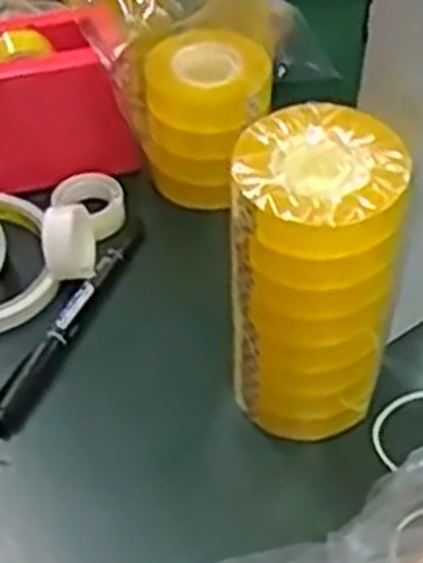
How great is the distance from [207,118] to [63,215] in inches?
3.41

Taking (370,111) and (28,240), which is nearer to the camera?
(370,111)

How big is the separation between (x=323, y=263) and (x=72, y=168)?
21.8cm

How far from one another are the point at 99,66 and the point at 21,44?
39 millimetres

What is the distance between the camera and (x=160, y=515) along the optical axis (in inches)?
17.14

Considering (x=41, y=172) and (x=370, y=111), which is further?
(x=41, y=172)

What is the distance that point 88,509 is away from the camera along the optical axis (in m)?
0.432

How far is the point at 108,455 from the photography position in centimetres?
45.2

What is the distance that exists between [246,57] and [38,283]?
0.507 ft

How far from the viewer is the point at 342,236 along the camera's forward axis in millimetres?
363

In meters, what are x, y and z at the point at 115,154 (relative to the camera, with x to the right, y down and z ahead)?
(-0.050, -0.066, 0.547)

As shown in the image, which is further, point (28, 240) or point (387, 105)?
point (28, 240)

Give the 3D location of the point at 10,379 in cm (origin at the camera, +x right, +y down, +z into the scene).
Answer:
(-9.0, 4.4, 46.0)

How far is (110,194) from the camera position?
53.7 centimetres

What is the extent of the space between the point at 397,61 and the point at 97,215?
193 mm

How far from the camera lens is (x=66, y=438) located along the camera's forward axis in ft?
1.494

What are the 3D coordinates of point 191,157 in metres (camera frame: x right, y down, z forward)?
(-0.010, -0.063, 0.531)

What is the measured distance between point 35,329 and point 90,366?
0.032 metres

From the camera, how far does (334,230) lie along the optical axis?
0.360 m

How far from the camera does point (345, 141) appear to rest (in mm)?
382

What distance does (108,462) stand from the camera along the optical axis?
450 mm
